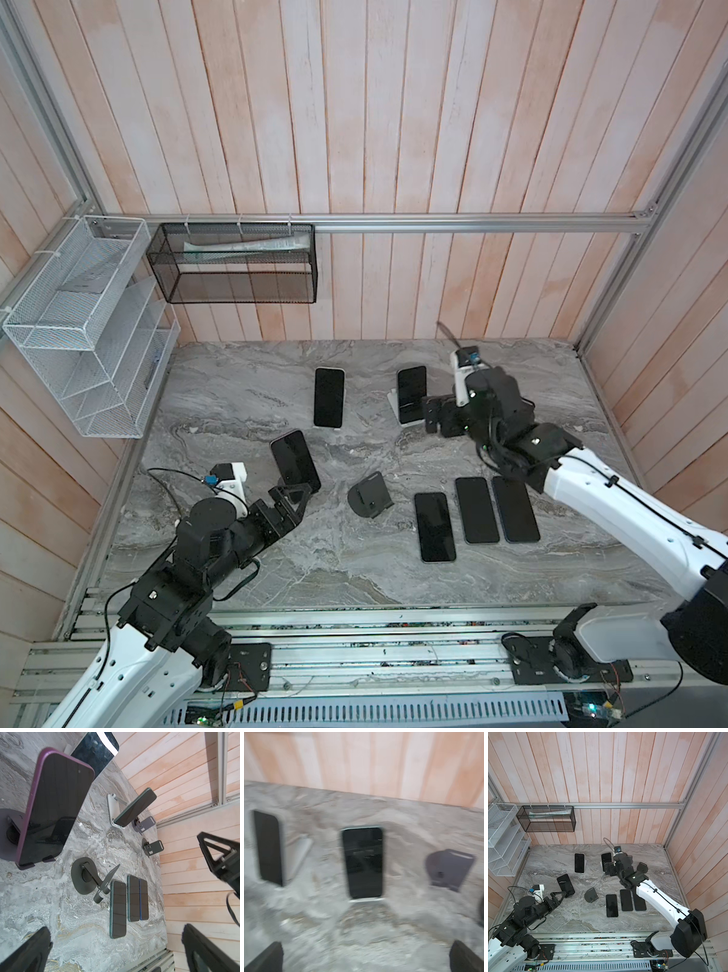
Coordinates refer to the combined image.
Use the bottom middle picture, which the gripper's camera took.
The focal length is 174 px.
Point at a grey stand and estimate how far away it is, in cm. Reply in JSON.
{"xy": [449, 869], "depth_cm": 33.0}
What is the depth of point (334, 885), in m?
0.378
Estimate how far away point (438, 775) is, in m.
0.438
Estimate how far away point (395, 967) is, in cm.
29.6
